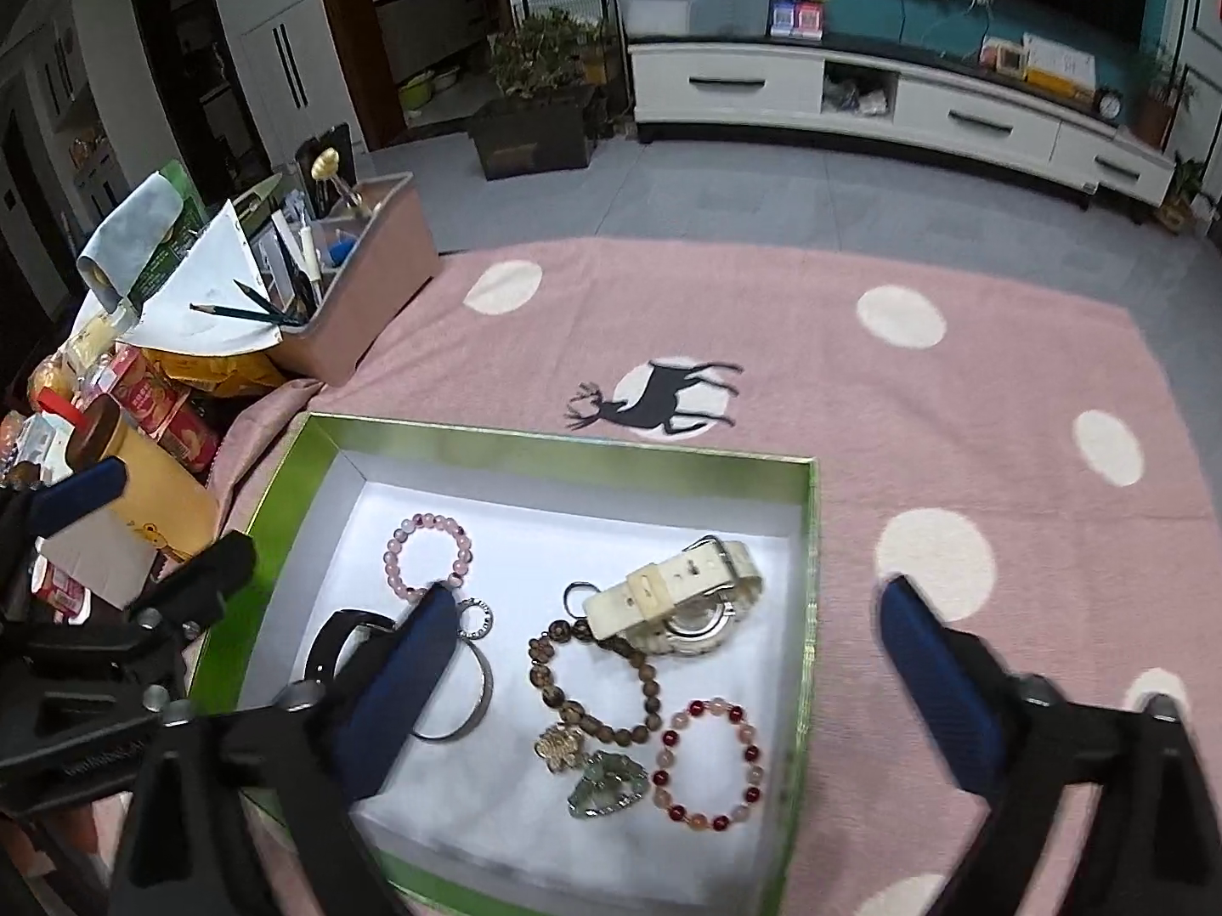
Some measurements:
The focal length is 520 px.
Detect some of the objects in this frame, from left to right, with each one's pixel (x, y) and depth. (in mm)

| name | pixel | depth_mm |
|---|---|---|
| black wristband | [323, 656] | 186 |
| pink bead bracelet | [461, 566] | 267 |
| brown bead bracelet | [541, 649] | 234 |
| red bead bracelet | [663, 799] | 192 |
| white wristwatch | [690, 602] | 199 |
| white TV cabinet | [935, 105] | 1248 |

